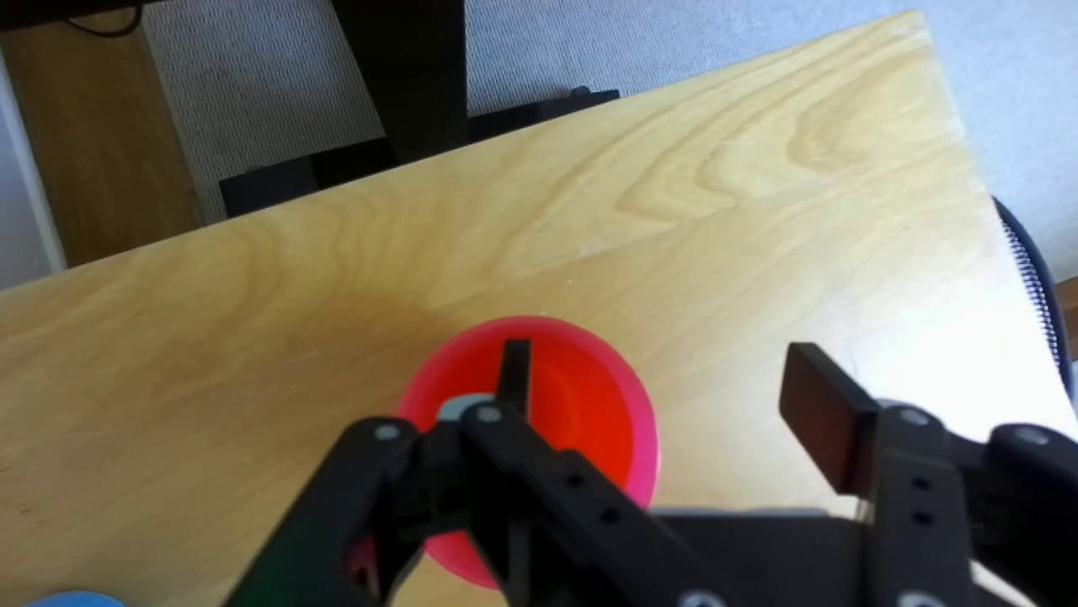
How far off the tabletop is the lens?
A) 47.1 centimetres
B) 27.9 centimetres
B)
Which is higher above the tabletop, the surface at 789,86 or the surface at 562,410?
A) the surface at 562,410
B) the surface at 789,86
A)
